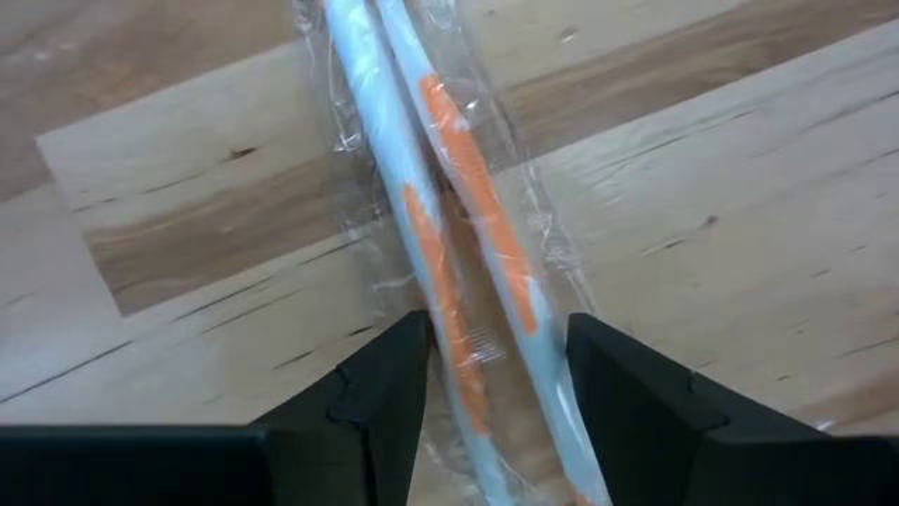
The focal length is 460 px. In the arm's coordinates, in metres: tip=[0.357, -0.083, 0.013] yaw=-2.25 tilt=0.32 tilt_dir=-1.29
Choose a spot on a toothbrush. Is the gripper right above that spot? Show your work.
Toothbrush: at (535, 325)
Spot straight below the gripper: (490, 332)
Offset right in the picture ≈ 0.010 m
Offset up in the picture ≈ 0.002 m
Picture right, in the arm's axes = (cos(yaw), sin(yaw)) = (cos(-2.25), sin(-2.25)) = (-0.628, -0.778)
Picture up, in the arm's axes = (-sin(yaw), cos(yaw)) = (0.778, -0.628)
Move = offset right × picture right + offset up × picture up = 0.010 × (-0.628, -0.778) + 0.002 × (0.778, -0.628) = (-0.005, -0.009) m
Goal = tip + move = (0.357, -0.083) + (-0.005, -0.009) = (0.352, -0.092) m
Distance to move = √((-0.005)² + (-0.009)²) = 0.010 m
Lined up (within 0.02 m)? 0.010 < 0.02, so yes
